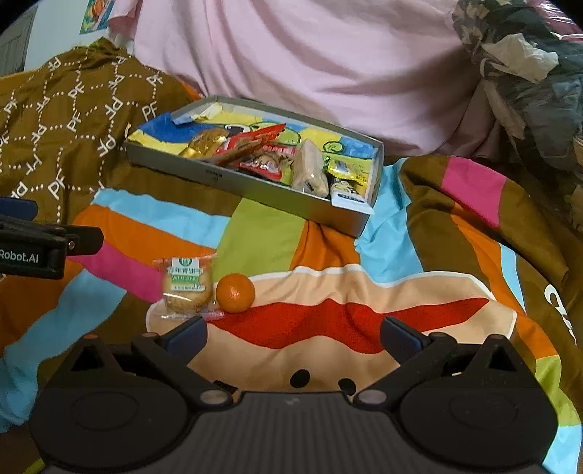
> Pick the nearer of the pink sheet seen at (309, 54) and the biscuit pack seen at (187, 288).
the biscuit pack
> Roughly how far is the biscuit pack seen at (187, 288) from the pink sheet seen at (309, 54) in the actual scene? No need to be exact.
46 cm
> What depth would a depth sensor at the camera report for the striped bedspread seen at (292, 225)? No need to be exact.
29 cm
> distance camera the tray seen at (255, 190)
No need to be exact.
29 cm
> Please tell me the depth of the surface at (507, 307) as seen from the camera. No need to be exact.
18 cm
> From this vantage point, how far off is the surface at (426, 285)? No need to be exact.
23 cm
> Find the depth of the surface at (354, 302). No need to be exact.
24 cm
